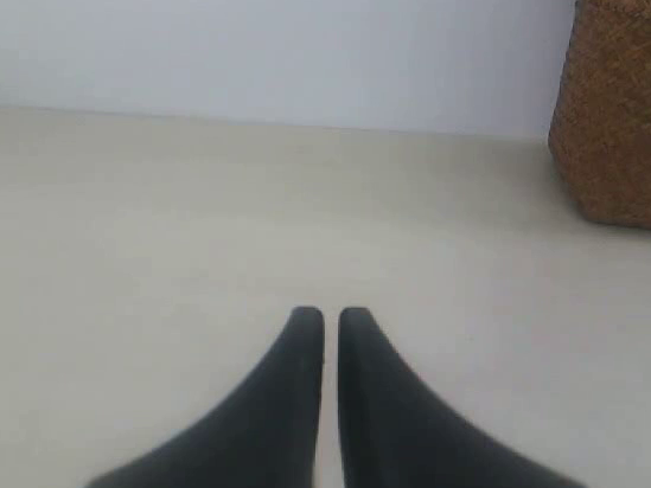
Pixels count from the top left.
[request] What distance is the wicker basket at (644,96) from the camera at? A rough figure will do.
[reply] about 17 in
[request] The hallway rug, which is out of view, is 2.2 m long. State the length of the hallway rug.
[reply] 2.2 m
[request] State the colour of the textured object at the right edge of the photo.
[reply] The textured object is brown.
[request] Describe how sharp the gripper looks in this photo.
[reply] Blurry and out of focus
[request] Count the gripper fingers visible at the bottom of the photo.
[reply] Two
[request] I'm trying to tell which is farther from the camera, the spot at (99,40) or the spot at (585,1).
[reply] the spot at (99,40)
